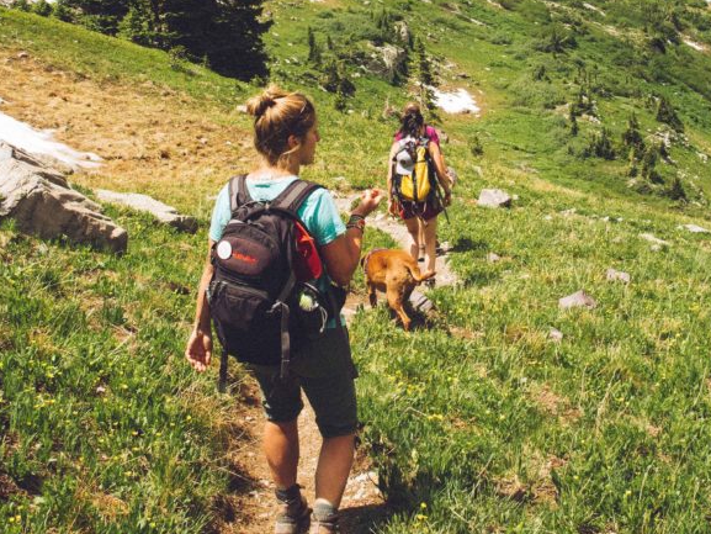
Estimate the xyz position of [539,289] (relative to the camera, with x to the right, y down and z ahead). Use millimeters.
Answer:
(2852, 342, 8644)

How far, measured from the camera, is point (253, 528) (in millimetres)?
3830

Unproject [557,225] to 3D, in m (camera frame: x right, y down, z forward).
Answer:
(4.79, -0.99, 13.14)

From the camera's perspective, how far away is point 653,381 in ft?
19.2

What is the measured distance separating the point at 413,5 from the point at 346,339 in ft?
231

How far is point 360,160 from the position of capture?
18.9 metres

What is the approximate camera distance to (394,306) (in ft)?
23.6

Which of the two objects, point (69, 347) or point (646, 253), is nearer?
point (69, 347)

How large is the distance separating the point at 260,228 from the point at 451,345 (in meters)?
3.96

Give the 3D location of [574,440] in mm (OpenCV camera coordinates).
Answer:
(1748, 1382, 4460)

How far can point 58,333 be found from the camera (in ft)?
15.5

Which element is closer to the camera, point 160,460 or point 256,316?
point 256,316

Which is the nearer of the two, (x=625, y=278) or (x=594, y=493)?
(x=594, y=493)

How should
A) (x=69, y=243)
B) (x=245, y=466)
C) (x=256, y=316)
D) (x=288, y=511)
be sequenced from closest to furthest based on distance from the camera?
(x=256, y=316) → (x=288, y=511) → (x=245, y=466) → (x=69, y=243)

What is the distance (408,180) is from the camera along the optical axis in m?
8.70

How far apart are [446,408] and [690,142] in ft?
168

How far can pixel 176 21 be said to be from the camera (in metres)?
27.3

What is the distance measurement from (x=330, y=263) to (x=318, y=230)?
0.72ft

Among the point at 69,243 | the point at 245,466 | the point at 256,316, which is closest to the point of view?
the point at 256,316

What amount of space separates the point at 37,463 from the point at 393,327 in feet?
14.4

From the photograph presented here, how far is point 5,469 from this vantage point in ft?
10.8

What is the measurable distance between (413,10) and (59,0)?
146ft

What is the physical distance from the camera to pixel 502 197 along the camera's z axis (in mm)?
15663
